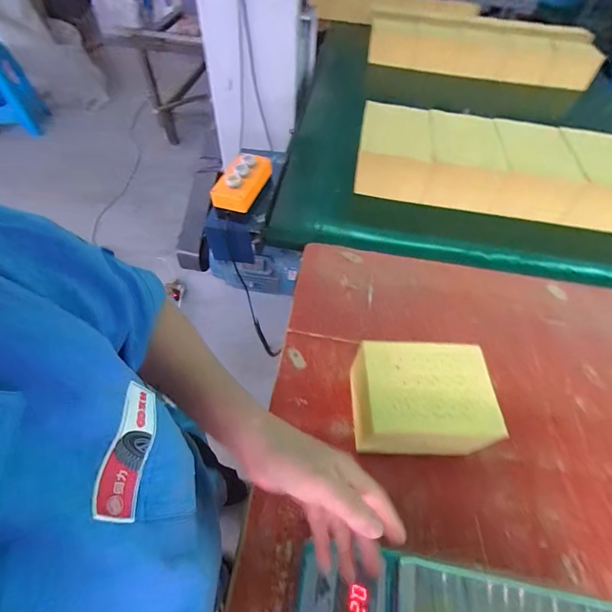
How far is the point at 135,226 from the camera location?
175.9 centimetres

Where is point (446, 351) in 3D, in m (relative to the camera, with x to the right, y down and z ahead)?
(0.184, 0.059, 0.440)

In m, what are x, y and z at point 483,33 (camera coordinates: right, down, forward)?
(0.676, -1.041, 1.279)

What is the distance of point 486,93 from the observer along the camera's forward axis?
50.44 inches

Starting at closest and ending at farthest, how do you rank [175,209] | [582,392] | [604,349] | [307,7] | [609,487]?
[609,487], [582,392], [604,349], [307,7], [175,209]

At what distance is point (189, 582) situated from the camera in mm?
224

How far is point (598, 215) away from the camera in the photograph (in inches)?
28.45

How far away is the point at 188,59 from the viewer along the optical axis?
5.949ft

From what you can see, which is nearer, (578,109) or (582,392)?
(582,392)

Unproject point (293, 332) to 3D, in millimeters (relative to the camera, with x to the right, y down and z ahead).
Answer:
(-22, 45, 569)

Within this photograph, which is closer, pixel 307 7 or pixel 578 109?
pixel 307 7

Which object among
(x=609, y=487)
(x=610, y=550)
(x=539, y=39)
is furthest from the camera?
(x=539, y=39)

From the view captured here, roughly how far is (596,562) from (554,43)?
5.266 ft

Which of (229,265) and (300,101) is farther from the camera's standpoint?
(229,265)

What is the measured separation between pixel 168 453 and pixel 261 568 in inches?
10.51

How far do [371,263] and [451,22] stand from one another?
4.085ft

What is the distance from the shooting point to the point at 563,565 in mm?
407

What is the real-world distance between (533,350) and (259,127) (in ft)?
4.337

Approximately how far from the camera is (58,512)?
155 mm

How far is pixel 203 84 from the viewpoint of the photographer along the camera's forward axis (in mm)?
2176

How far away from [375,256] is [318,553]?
1.707 feet

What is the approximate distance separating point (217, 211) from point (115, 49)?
68.78 inches

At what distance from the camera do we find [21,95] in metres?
1.864
